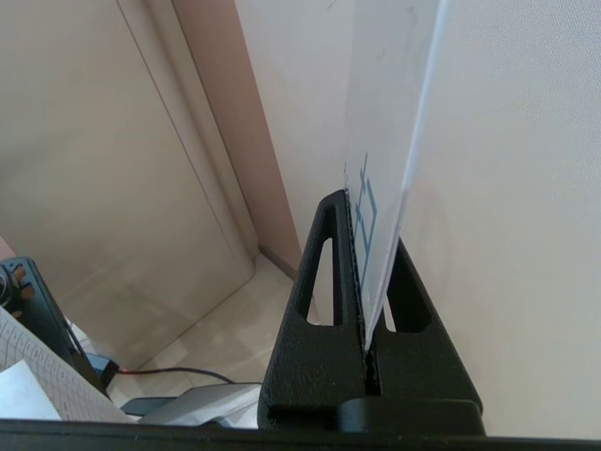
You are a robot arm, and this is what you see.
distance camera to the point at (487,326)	546 millimetres
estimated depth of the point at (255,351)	1058 millimetres
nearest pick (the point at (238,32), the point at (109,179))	the point at (238,32)
